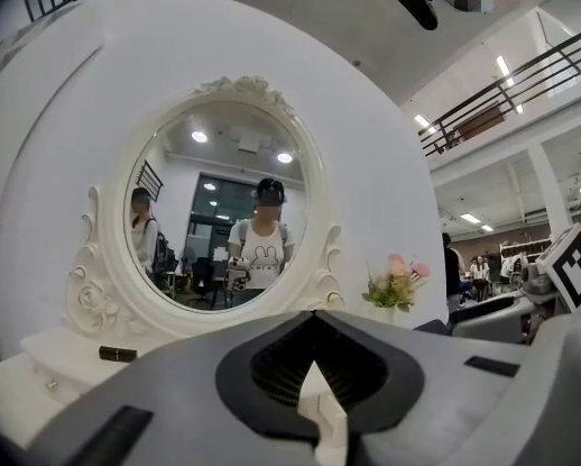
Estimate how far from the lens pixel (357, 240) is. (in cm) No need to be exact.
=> Close to 48 centimetres.
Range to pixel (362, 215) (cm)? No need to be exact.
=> I'd say 50 centimetres.
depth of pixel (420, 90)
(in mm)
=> Close to 2786 millimetres.
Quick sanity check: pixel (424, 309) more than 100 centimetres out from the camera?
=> No
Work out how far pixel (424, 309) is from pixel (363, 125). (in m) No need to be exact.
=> About 0.85 metres, straight-line.
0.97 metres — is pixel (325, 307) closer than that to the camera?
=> Yes
